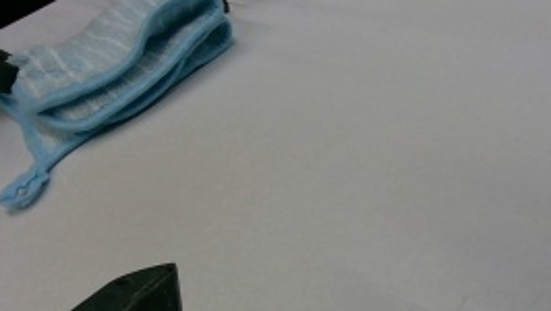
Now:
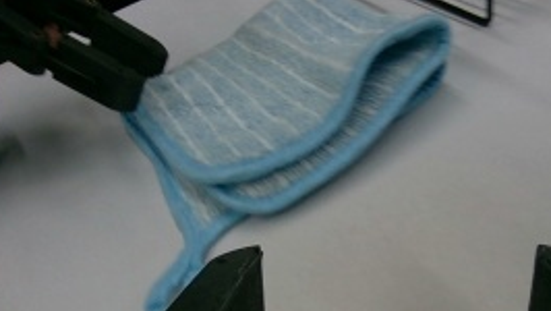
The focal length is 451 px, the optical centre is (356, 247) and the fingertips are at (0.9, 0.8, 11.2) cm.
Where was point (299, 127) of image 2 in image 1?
[105, 68]
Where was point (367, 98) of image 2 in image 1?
[159, 48]
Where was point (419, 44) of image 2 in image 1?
[203, 11]
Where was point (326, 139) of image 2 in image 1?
[122, 74]
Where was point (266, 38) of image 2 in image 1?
[105, 25]
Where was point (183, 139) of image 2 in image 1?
[31, 91]
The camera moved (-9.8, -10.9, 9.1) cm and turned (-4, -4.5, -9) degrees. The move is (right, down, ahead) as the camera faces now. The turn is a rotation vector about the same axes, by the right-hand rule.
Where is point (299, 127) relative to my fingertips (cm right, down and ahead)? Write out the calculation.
Match in image 1: (105, 68)
Lens distortion: small
Without the rotation = (105, 68) rotated by (4, 4.5, 9) degrees = (175, 3)
Disparity in x = 175 − 299 = -124 px
Pixels from centre = 175 − 356 = -181 px
Depth = (focal length × move right − pixels from centre × move ahead) / disparity = (451 × (-9.8) − (-181) × 9.1) / (-124) = (-4419.8 − (-1647.1)) / (-124) = -2772.7 / (-124) = 22.4 cm
Right of the camera = (x − centre x) × depth / focal length = (299 − 356) × 22.4 / 451 = -2.8 cm
Down from the camera = (y − centre y) × depth / focal length = (127 − 247) × 22.4 / 451 = -6.0 cm
From the fingertips = (right, down, depth) − fingertips = (-2.8, -6.0, 22.4) − (0.9, 0.8, 11.2) = (-3.7, -6.8, 11.2) cm
If I closed now, would that point be between the fingertips? no
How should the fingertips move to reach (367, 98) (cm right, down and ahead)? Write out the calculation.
Match in image 1: (159, 48)
Lens distortion: small
Without the rotation = (159, 48) rotated by (4, 4.5, 9) degrees = (229, -11)
Disparity in x = 229 − 367 = -138 px
Pixels from centre = 229 − 356 = -127 px
Depth = (focal length × move right − pixels from centre × move ahead) / disparity = (451 × (-9.8) − (-127) × 9.1) / (-138) = (-4419.8 − (-1155.7)) / (-138) = -3264.1 / (-138) = 23.7 cm
Right of the camera = (x − centre x) × depth / focal length = (367 − 356) × 23.7 / 451 = 0.6 cm
Down from the camera = (y − centre y) × depth / focal length = (98 − 247) × 23.7 / 451 = -7.8 cm
From the fingertips = (right, down, depth) − fingertips = (0.6, -7.8, 23.7) − (0.9, 0.8, 11.2) = (-0.3, -8.6, 12.5) cm
If I closed now, would that point be between the fingertips? no
